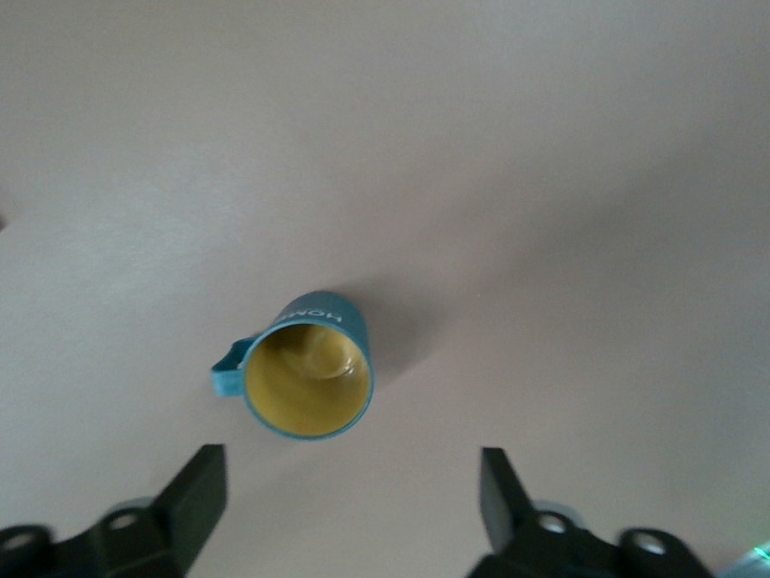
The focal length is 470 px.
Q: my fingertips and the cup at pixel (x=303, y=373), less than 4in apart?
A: nope
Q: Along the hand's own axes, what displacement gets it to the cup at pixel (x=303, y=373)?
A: left 2.2in / down 1.3in / forward 8.4in
